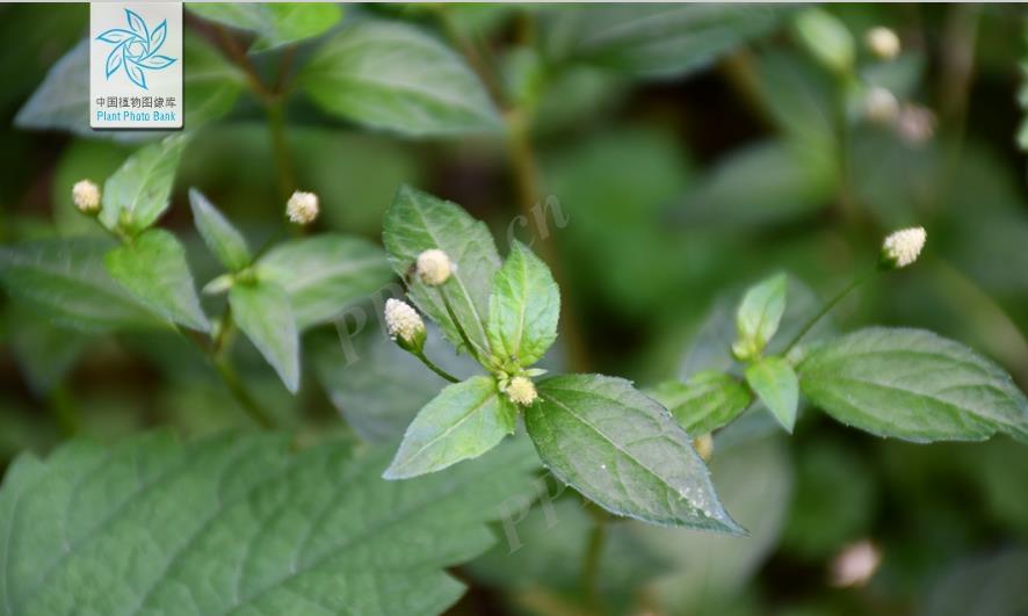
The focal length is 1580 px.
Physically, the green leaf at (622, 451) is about 5 centimetres in length.
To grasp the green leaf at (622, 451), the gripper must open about 2 centimetres.
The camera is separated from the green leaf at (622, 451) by 30 centimetres.
